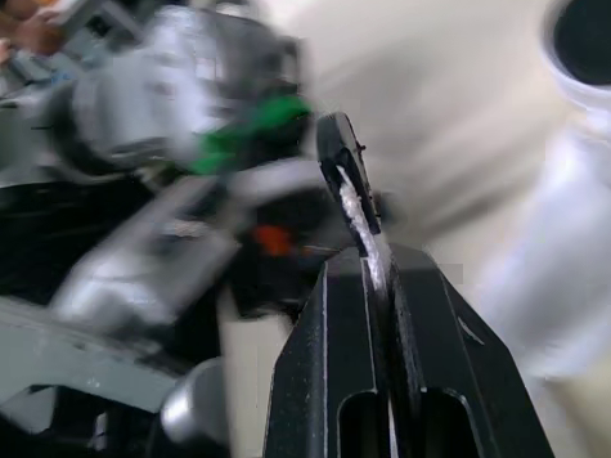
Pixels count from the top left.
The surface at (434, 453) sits 0.064 meters from the camera.
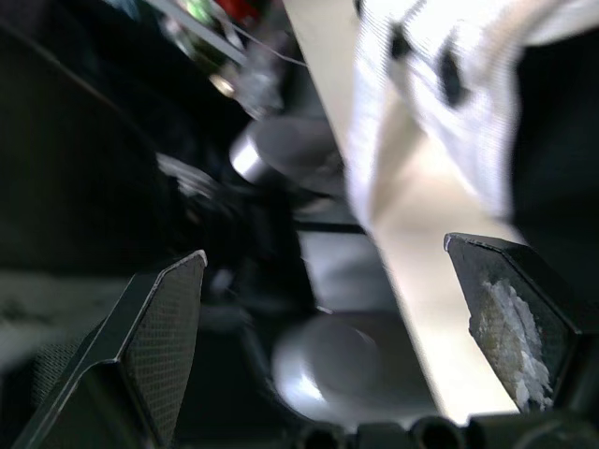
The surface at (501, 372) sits 0.077 meters from the camera.
